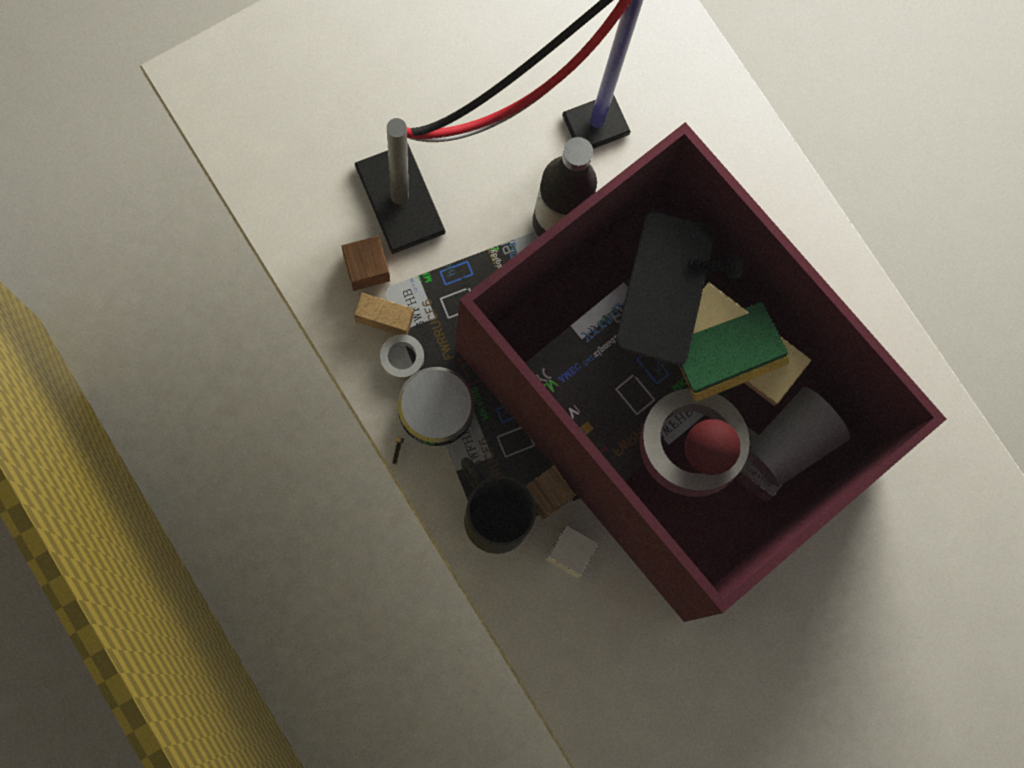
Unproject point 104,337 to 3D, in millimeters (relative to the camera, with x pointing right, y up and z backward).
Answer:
(-633, 72, -2308)

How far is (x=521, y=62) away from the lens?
1.764 m

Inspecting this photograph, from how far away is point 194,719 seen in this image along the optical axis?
149.8 centimetres

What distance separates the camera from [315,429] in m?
2.299

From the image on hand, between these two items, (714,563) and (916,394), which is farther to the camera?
(714,563)

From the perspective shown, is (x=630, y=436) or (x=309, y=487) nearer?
(x=630, y=436)

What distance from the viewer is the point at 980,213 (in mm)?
2433

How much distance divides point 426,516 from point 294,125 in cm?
48.3

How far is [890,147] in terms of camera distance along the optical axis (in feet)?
8.026

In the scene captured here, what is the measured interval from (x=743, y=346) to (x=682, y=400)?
0.281 ft

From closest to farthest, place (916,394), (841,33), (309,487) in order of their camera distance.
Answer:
(916,394), (309,487), (841,33)

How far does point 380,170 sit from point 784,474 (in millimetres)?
573

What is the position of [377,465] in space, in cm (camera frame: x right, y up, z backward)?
(-20.8, -12.6, -229.3)

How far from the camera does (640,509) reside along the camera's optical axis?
1444 millimetres

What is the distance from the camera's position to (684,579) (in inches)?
58.17

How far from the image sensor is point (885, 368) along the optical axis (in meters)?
1.498

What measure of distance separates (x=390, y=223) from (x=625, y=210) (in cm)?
26.9
